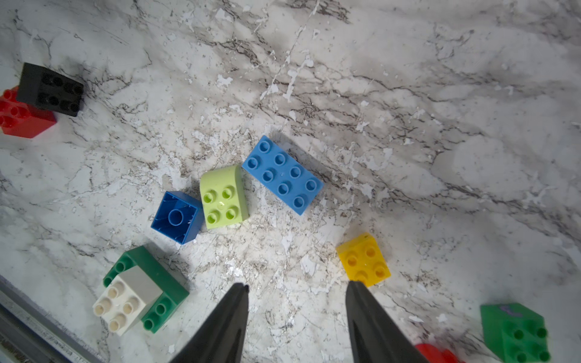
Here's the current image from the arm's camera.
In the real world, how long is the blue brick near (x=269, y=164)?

0.063 metres

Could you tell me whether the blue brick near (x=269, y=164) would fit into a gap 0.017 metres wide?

no

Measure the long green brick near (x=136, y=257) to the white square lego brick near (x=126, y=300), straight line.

0.034 metres

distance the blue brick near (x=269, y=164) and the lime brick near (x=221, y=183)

0.044 metres

